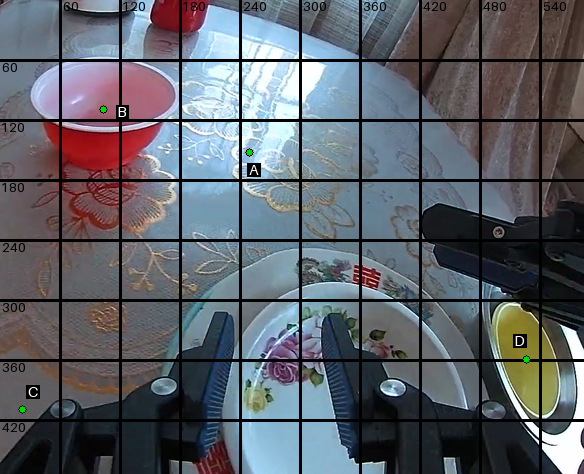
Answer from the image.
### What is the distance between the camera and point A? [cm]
approx. 31.7 centimetres

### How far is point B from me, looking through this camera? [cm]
approx. 25.0 centimetres

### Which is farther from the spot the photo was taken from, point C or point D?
point D

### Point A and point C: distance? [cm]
approx. 28.0 centimetres

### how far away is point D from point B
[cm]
approx. 47.1 centimetres

